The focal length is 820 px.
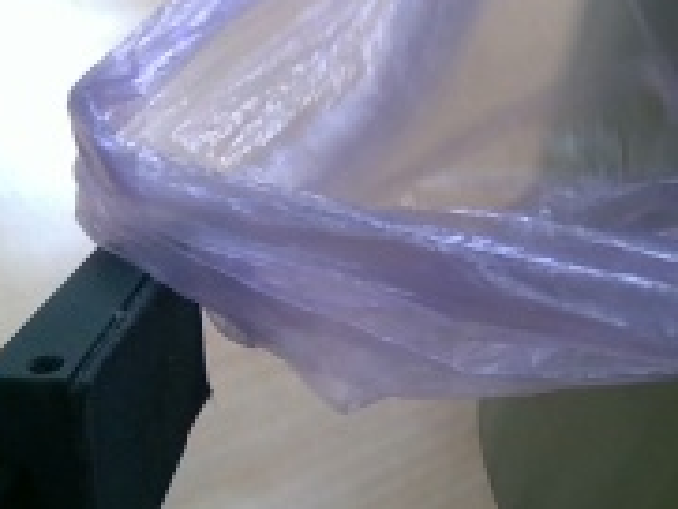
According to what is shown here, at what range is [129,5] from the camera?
1.110ft

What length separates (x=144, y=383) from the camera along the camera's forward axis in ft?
0.26

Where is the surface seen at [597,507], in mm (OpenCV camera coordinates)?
(50, 48, 154)

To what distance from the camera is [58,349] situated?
0.233 ft

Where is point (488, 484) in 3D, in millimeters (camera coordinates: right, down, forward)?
(37, 56, 196)

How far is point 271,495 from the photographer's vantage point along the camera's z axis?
0.19 meters

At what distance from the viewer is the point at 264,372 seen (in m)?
0.21

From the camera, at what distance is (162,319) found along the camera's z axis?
0.08 metres

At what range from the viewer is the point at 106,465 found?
0.07 meters

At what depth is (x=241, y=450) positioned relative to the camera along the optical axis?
194 mm

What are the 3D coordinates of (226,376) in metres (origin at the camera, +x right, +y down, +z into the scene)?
(-0.028, 0.031, 0.209)

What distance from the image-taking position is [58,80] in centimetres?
29.2
